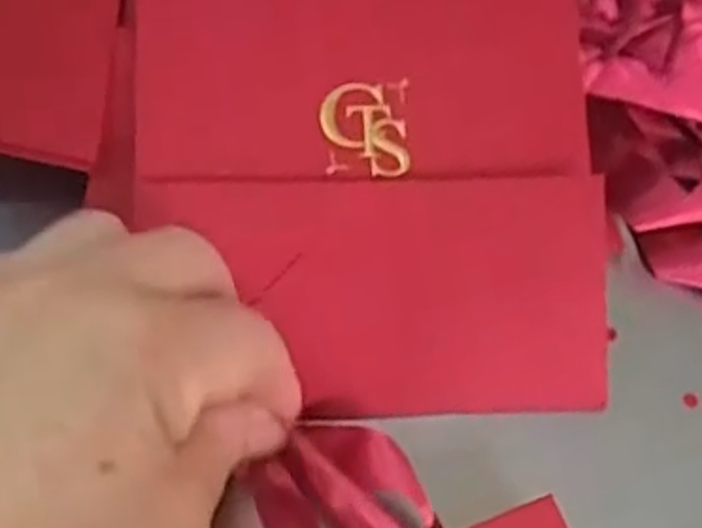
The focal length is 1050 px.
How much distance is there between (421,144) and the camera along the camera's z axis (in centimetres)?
32.8

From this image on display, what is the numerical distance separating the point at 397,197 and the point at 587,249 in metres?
0.060

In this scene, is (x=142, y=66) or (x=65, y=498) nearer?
(x=65, y=498)

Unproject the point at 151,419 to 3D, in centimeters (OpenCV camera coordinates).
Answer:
(-4.2, 3.3, 22.1)

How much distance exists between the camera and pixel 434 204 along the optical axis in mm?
319

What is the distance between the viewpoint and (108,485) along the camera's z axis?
21.5cm

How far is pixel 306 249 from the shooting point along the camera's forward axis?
0.310 meters

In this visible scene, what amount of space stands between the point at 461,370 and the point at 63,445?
13.5 cm

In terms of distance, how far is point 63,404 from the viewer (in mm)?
216

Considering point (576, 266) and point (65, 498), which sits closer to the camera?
point (65, 498)

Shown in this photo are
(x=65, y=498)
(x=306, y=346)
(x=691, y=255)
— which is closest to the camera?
(x=65, y=498)

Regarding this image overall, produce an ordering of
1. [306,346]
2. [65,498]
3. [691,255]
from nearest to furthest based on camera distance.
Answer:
1. [65,498]
2. [306,346]
3. [691,255]

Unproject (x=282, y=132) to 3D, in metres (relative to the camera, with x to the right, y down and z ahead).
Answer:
(-0.021, -0.041, 0.326)

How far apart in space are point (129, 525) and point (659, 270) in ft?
0.677

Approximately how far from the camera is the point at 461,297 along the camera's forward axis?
31.1 cm

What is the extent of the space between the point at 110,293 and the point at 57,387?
24 mm

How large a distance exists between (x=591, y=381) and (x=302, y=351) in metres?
0.088

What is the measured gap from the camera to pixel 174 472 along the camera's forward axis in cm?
23.0

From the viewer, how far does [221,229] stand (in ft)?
1.024

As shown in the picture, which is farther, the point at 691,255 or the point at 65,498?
the point at 691,255

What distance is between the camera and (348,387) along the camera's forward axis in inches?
11.96

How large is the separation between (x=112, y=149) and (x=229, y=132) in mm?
36

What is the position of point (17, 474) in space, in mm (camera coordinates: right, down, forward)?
(-67, 42, 210)
